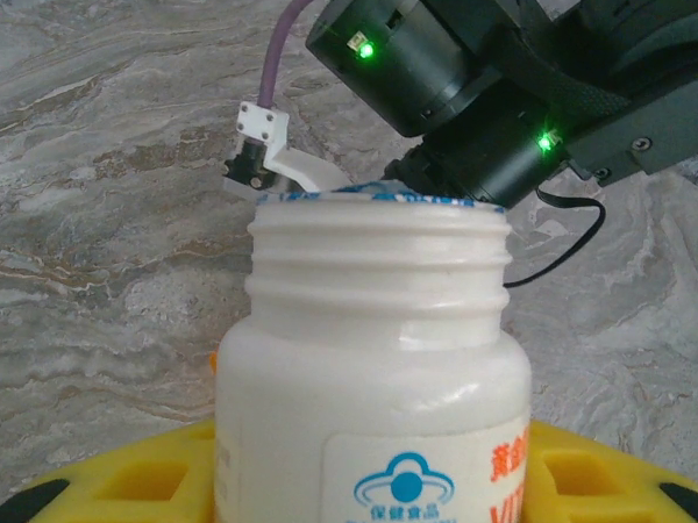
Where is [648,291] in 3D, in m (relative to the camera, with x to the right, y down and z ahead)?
(0.281, 0.028, 0.421)

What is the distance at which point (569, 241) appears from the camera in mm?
431

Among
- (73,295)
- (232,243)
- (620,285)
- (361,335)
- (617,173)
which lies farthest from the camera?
(620,285)

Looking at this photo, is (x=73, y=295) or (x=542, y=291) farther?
(x=542, y=291)

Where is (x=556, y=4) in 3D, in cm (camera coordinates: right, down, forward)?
(26.8, -33.2, 58.2)

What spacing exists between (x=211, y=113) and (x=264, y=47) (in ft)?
0.401

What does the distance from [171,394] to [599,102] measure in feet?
0.852

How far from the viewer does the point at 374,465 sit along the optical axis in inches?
1.94

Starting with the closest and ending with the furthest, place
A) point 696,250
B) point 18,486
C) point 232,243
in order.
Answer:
1. point 18,486
2. point 232,243
3. point 696,250

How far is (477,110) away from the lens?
0.202 m

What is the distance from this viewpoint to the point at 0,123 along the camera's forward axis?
34.2 centimetres

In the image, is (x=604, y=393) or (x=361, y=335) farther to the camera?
(x=604, y=393)

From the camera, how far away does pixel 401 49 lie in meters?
0.170

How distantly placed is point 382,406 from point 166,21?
518mm

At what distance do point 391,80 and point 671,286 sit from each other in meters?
0.401

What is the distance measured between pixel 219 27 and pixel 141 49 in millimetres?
89

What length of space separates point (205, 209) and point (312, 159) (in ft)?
0.439

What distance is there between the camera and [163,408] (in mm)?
263

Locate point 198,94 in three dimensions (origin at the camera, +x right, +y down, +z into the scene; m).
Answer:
(-0.136, -0.151, 0.412)

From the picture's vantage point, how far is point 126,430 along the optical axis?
0.828 feet

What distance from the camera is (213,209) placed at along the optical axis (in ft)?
1.142

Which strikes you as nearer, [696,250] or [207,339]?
[207,339]

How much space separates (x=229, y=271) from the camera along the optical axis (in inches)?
12.70
